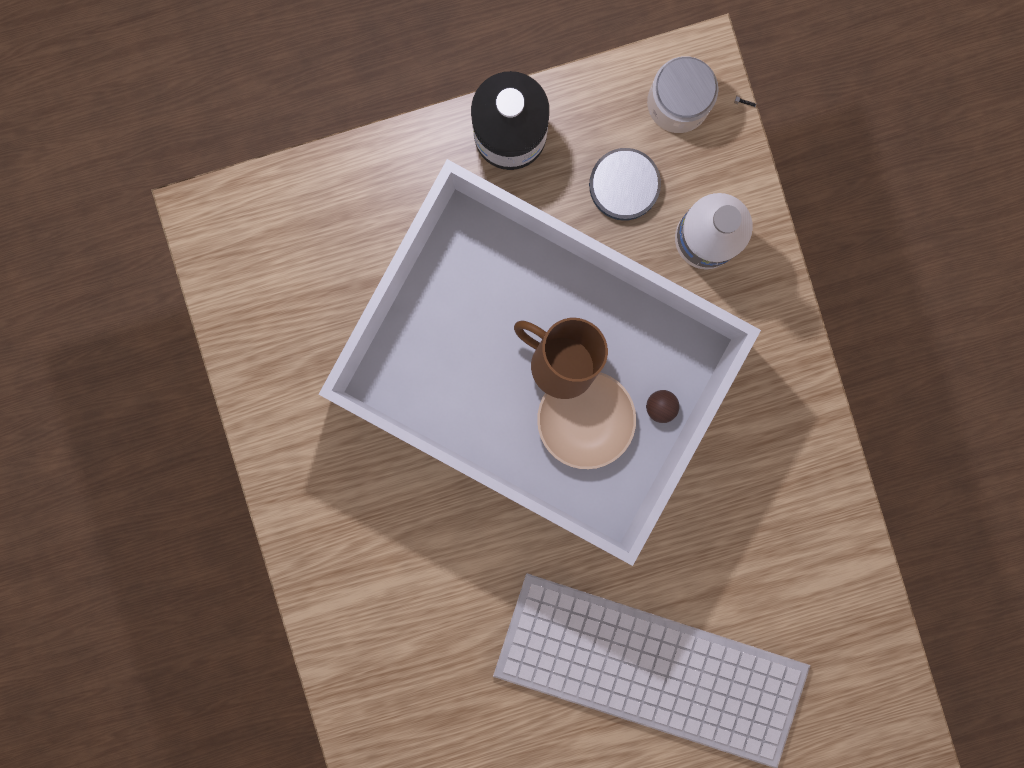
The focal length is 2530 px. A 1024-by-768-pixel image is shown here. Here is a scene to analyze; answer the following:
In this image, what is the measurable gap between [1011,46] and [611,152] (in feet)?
3.94

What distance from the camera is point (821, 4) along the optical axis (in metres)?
3.98

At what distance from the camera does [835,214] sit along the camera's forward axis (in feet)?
13.04

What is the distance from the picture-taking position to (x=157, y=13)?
3.98 m

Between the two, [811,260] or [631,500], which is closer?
[631,500]

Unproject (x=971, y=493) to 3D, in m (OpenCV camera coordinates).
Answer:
(0.722, 0.172, 3.971)

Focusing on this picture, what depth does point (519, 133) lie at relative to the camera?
109.80 inches

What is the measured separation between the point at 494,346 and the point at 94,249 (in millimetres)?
1141

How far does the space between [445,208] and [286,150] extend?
0.20 m

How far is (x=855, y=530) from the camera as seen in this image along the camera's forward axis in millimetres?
3042

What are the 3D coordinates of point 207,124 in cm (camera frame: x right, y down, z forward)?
(-47.9, -40.9, 397.7)

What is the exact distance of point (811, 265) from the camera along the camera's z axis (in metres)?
3.98

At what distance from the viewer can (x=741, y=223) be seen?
2.82 metres

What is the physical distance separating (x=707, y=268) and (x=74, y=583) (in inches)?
54.84

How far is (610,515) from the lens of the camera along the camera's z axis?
3.04m

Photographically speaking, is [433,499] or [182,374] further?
[182,374]

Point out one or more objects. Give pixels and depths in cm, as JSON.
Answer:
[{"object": "ball", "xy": [662, 406], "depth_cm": 300.1}, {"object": "bottle", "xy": [510, 120], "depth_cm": 276.4}]
